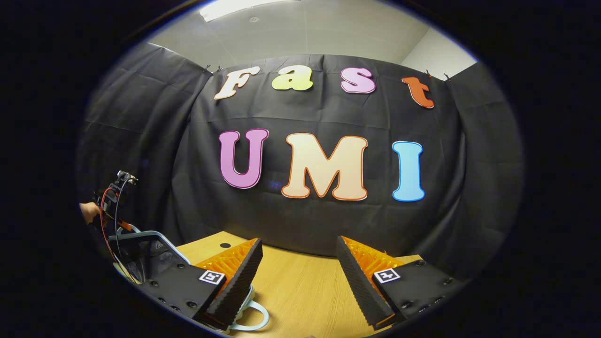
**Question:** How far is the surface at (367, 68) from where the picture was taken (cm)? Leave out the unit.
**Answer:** 66.1

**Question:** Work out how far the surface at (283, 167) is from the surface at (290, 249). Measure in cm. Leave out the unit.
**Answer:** 46.1

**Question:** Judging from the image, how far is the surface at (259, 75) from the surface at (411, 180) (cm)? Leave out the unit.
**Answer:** 112.4

